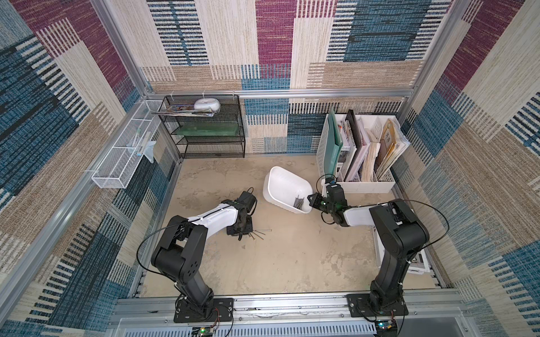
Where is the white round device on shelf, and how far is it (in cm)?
(211, 104), 90.4 cm
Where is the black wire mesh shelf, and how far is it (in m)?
(200, 126), 1.089 m
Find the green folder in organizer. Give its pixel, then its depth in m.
(333, 142), 0.840 m
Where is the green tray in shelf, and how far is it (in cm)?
(209, 129), 97.0 cm
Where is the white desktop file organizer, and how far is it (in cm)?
(357, 154), 86.9 cm
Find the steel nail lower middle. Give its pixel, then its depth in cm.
(271, 250), 89.4 cm
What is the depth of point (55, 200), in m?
0.56
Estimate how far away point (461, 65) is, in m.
0.74
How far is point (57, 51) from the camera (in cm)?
56.6
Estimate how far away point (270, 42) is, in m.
0.81
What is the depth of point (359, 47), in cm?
82.8
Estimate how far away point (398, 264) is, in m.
0.56
